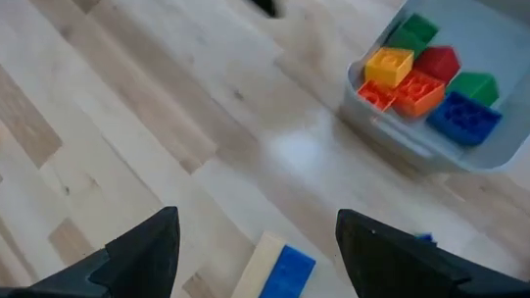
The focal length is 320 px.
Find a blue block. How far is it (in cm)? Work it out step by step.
Location: (295, 264)
Endpoints: (269, 275), (301, 291)
Span in pixels = √((301 - 269)² + (291 - 275)²) = 36 px
Real span ≈ 3.2 cm
Distance = focal length × real span / span in pixels = 320 × 3.2 / 36 = 28.4 cm
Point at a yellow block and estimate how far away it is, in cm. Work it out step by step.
Location: (390, 63)
Endpoints: (386, 86), (391, 48)
Span in pixels = √((391 - 386)² + (86 - 48)²) = 38 px
Real span ≈ 3.9 cm
Distance = focal length × real span / span in pixels = 320 × 3.9 / 38 = 32.8 cm
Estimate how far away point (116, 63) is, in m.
0.40
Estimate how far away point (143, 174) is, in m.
0.37
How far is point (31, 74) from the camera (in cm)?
41.9
